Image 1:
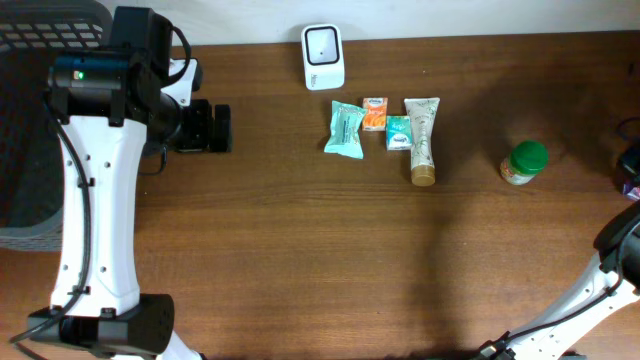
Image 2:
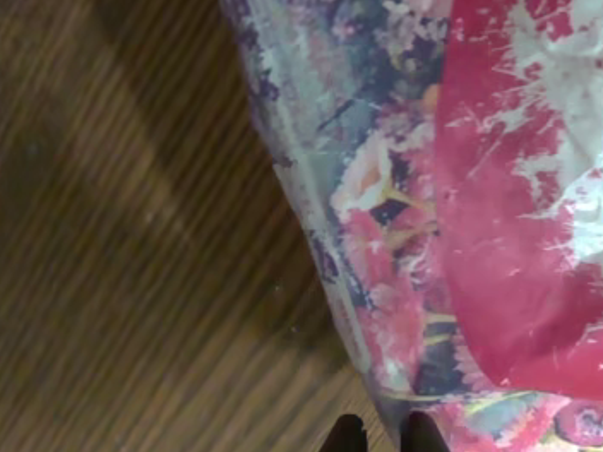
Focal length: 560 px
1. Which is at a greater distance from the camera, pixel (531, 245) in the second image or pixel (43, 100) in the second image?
pixel (43, 100) in the second image
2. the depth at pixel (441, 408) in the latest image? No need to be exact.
0.09 m
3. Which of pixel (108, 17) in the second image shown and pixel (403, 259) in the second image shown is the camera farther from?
pixel (108, 17) in the second image shown
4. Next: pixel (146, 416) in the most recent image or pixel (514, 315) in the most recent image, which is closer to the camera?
pixel (514, 315) in the most recent image
